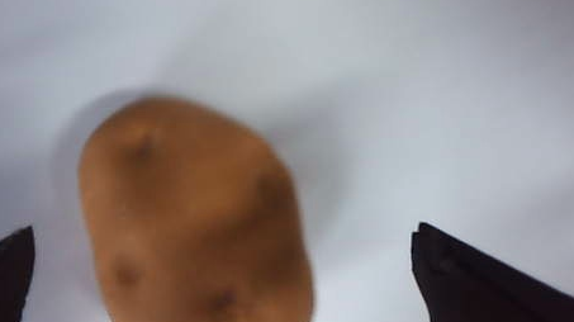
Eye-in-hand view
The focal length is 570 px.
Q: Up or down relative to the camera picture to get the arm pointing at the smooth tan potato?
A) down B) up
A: A) down
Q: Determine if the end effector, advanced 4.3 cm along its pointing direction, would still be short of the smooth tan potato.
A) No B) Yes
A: A) No
